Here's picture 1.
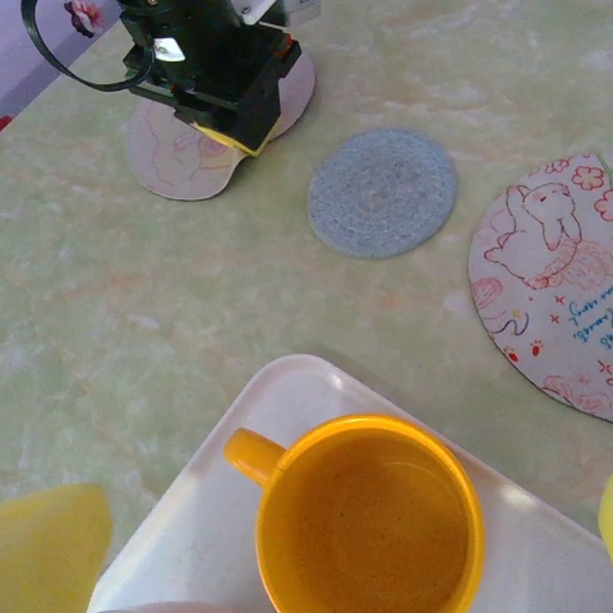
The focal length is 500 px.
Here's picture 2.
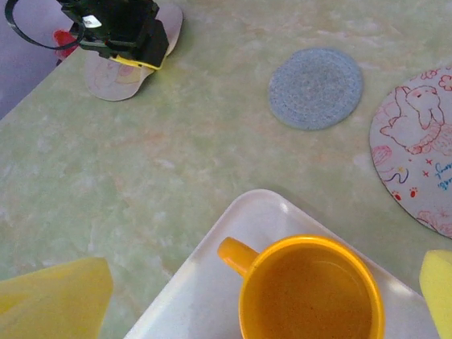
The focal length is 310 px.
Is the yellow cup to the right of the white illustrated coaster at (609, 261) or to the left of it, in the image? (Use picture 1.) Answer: left
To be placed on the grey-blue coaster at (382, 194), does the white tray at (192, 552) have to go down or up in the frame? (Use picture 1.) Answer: up
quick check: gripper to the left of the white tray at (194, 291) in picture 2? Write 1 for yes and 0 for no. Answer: 0
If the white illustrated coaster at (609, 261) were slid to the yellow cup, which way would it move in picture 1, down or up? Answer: down
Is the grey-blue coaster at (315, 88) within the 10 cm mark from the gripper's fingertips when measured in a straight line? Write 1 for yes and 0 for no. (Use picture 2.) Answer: 0
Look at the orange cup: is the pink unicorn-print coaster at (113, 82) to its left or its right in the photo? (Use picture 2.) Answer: left
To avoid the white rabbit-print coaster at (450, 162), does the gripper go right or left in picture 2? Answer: left
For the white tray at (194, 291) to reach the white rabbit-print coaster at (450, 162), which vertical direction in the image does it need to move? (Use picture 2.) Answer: up
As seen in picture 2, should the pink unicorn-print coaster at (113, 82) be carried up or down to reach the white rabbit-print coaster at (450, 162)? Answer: down
